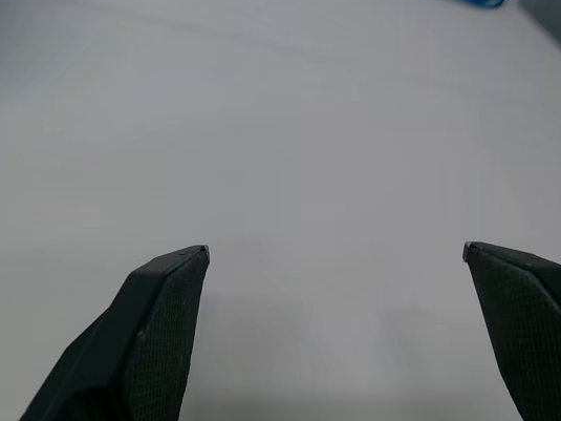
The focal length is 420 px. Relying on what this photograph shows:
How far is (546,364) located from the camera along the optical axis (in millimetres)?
67

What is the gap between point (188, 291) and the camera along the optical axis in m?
0.087

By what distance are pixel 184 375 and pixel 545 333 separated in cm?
6.7

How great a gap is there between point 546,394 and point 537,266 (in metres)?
0.022

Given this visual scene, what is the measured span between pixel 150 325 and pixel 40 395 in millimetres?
17

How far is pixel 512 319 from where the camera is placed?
0.078 metres

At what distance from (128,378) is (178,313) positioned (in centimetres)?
2.1

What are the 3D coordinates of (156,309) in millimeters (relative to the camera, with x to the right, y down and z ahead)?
(-21, 16, 69)

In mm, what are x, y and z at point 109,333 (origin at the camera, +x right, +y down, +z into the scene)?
(-26, 19, 64)

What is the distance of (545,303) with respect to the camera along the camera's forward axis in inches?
2.67

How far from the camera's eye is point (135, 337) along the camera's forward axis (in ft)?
0.206

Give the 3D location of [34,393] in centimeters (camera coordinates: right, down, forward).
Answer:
(-5.7, 4.2, 9.6)

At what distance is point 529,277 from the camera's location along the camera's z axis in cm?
7.3

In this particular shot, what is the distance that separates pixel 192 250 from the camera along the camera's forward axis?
96 millimetres

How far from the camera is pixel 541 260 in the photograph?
0.078 meters

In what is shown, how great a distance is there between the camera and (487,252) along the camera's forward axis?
3.52 inches

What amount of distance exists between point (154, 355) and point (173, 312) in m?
0.010
